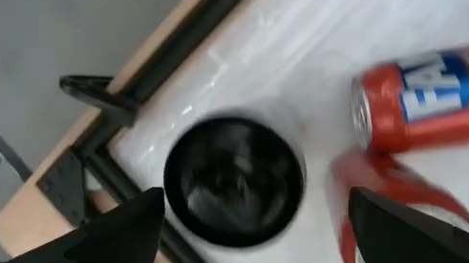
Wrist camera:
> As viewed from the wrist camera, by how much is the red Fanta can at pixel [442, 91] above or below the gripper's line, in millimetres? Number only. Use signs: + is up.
24
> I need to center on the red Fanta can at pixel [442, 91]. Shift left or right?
right
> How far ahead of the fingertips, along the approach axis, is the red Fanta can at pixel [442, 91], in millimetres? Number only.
82
